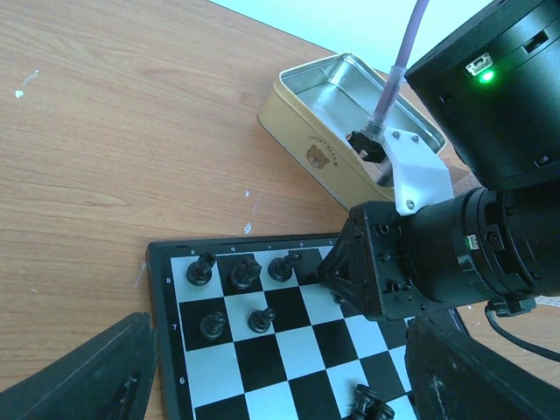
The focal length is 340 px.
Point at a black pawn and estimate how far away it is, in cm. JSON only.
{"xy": [261, 318], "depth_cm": 23.2}
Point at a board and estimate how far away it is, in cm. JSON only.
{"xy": [298, 371], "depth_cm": 23.4}
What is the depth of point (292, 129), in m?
0.36
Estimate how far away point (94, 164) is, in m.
0.27
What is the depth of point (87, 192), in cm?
25.8
